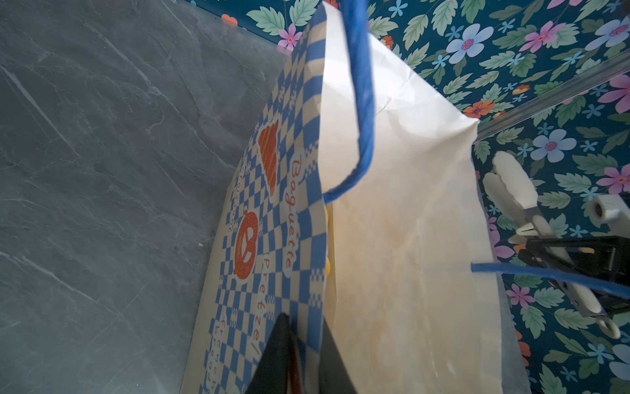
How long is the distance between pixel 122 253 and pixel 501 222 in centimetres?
95.6

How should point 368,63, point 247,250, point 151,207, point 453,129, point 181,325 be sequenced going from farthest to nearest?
point 151,207
point 181,325
point 453,129
point 247,250
point 368,63

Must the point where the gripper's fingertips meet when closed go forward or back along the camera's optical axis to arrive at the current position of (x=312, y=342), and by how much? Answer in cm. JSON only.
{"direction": "back", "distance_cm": 2.2}

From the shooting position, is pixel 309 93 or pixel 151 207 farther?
pixel 151 207

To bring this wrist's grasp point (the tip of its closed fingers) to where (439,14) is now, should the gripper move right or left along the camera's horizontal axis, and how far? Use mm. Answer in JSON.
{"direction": "right", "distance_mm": 279}

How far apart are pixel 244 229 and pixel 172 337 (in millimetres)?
194

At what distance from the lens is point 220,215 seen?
0.330 metres

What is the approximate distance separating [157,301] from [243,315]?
7.70 inches

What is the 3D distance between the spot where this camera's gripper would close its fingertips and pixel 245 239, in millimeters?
90

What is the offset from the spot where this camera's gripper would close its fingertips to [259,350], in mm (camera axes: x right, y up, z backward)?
(-22, -20, -15)

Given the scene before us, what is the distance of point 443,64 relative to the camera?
1.832 feet

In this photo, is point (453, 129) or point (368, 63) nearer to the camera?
point (368, 63)

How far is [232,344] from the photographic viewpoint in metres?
0.149

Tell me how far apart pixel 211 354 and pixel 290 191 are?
0.555ft

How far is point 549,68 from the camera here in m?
0.566

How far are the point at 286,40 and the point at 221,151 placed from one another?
320mm

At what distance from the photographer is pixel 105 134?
0.971 feet

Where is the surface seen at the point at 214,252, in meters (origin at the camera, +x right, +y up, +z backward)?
(-0.114, -0.064, -0.277)

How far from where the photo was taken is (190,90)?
36.9 cm

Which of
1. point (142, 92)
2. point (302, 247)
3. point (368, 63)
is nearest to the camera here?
point (368, 63)

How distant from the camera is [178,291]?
0.281 metres

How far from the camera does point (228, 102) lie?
394 mm

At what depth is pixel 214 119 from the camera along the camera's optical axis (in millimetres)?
373

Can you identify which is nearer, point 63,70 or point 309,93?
point 309,93

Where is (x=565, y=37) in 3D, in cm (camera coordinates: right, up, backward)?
(57.8, 33.3, -49.2)

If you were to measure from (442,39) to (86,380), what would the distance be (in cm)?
79.0

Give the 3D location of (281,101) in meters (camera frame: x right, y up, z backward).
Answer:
(-0.014, 0.054, -0.134)
